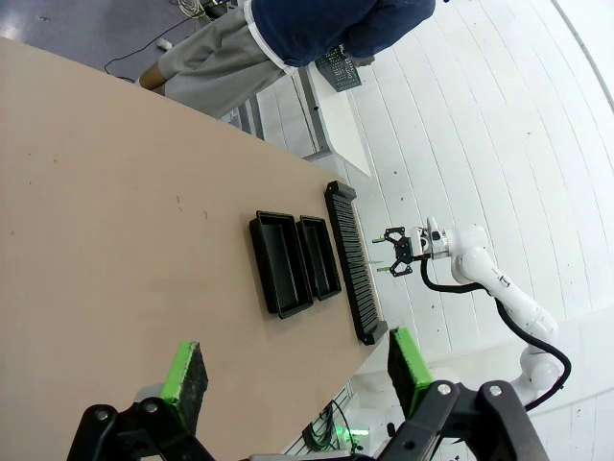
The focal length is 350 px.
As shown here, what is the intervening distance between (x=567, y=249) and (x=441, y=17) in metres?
1.730

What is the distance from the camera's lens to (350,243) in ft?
3.337

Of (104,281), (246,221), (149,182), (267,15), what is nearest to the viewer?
(104,281)

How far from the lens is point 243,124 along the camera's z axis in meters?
2.397

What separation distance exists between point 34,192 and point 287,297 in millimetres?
477

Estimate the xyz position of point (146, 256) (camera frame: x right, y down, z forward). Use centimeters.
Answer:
(-18.9, 2.5, 38.2)

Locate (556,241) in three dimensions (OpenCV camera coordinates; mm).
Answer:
(1420, 35, 1603)

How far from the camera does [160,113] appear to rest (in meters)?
0.458

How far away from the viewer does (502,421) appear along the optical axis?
0.251 ft

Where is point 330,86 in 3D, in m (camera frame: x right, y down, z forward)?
(0.114, -0.684, 1.501)

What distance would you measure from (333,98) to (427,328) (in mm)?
1418

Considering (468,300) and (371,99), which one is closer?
(468,300)

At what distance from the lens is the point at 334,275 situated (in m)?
0.839

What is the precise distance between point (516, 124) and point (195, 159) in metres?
1.977

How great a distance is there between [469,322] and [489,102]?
1.346m

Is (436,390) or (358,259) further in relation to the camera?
(358,259)

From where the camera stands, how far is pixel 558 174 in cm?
161.6

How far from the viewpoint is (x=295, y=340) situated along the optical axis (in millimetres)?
635

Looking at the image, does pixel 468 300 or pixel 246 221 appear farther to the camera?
pixel 468 300

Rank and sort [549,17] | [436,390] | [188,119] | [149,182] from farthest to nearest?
[549,17] → [188,119] → [149,182] → [436,390]

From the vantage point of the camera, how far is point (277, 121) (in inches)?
98.99

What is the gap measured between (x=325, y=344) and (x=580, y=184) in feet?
5.996

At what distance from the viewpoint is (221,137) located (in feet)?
1.928
